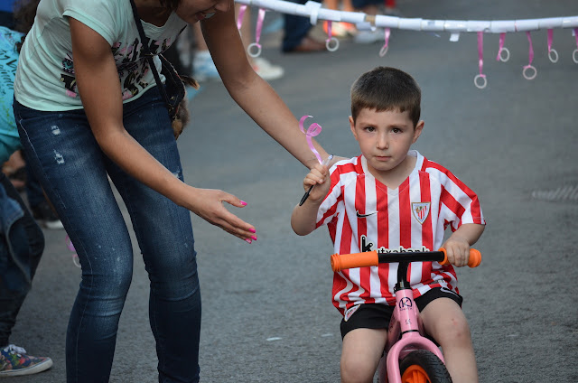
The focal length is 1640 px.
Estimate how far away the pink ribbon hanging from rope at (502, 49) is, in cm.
835.7
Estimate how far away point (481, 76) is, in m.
8.342
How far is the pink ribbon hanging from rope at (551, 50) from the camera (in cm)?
830.6
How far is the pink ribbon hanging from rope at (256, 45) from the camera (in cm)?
881.8
